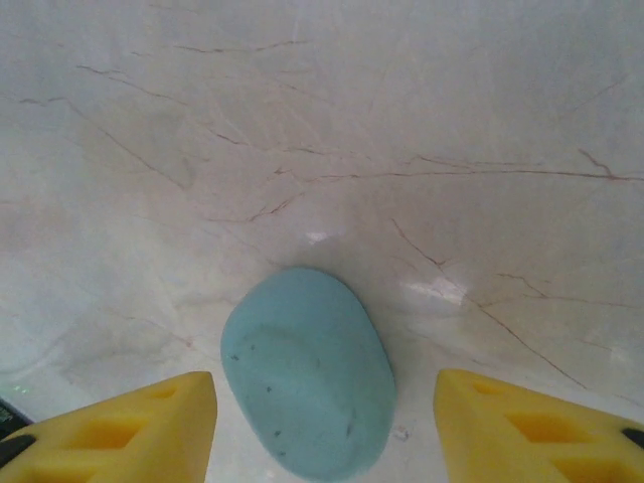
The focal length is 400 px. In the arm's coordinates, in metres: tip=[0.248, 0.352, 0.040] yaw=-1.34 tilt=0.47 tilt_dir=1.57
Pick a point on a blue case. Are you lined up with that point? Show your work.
Blue case: pixel (307, 372)
Going straight down, the gripper lands at: (326, 387)
Offset right in the picture ≈ -0.006 m
Offset up in the picture ≈ 0.002 m
Picture right, in the arm's axes = (cos(yaw), sin(yaw)) = (cos(-1.34), sin(-1.34)) = (0.229, -0.973)
Picture up, in the arm's axes = (-sin(yaw), cos(yaw)) = (0.973, 0.229)
Move = offset right × picture right + offset up × picture up = -0.006 × (0.229, -0.973) + 0.002 × (0.973, 0.229) = (0.001, 0.006) m
Goal = tip + move = (0.248, 0.352) + (0.001, 0.006) = (0.249, 0.358) m
Distance to move = √(0.001² + 0.006²) = 0.006 m
Lined up (within 0.02 m)? 0.006 < 0.02, so yes
